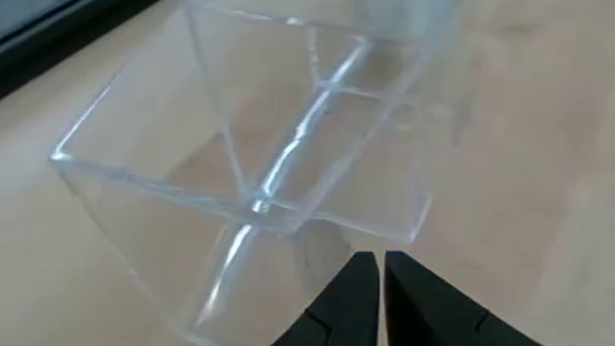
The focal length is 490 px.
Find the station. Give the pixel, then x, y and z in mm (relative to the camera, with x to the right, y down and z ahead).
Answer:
[257, 147], at (-21, -11, 211)

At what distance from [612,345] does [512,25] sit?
17.3 cm

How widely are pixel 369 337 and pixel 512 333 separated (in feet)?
0.065

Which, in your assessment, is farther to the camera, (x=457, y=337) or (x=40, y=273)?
(x=40, y=273)

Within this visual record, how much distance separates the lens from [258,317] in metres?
0.156

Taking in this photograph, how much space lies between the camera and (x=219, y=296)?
6.40 inches

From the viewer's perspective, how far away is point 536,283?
152mm

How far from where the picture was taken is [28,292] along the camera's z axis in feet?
0.562

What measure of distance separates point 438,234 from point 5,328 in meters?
0.147

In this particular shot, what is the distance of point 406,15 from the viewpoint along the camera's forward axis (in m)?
0.268

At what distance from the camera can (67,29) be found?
266mm

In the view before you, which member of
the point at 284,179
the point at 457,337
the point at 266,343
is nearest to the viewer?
the point at 457,337

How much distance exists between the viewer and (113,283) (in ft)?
0.557

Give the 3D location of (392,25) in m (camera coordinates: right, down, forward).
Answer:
(0.046, -0.080, 0.264)

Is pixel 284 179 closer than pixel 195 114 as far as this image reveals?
Yes

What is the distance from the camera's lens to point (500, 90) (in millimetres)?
218

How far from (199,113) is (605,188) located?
6.74 inches

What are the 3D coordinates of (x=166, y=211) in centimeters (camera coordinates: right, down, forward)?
(-5.4, 1.5, 19.1)
